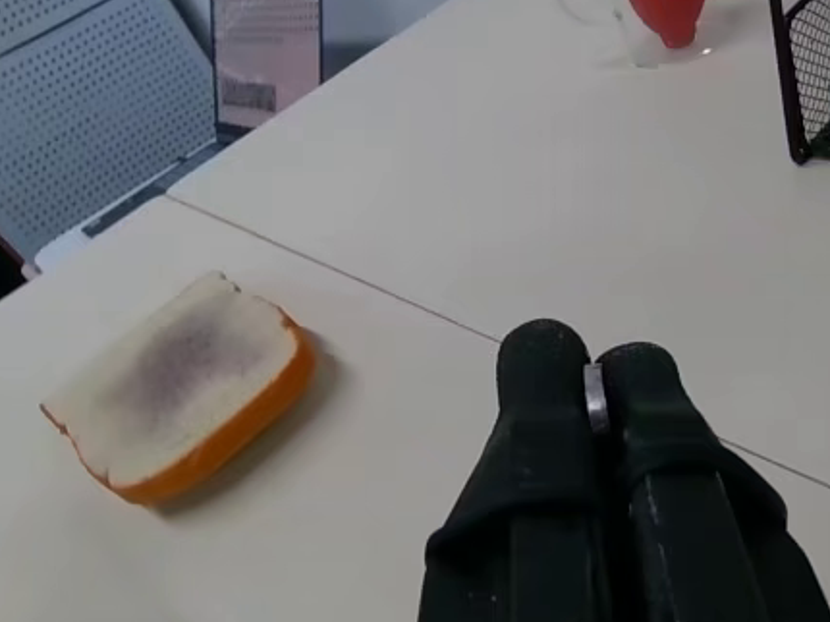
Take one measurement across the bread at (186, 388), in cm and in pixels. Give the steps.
True span ≈ 10.2 cm
Endpoints: (87, 470), (281, 311)
Apparent span = √((281 − 87)² + (470 − 311)²) = 251 px
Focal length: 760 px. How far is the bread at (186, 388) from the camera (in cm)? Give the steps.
Distance from the camera = focal length × true span / apparent span = 760 × 10.2 / 251 = 30.9 cm
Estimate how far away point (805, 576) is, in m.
0.064
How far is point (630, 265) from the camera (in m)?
0.325
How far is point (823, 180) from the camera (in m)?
0.323
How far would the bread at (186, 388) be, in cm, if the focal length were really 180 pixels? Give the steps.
Distance from the camera = focal length × true span / apparent span = 180 × 10.2 / 251 = 7.3 cm
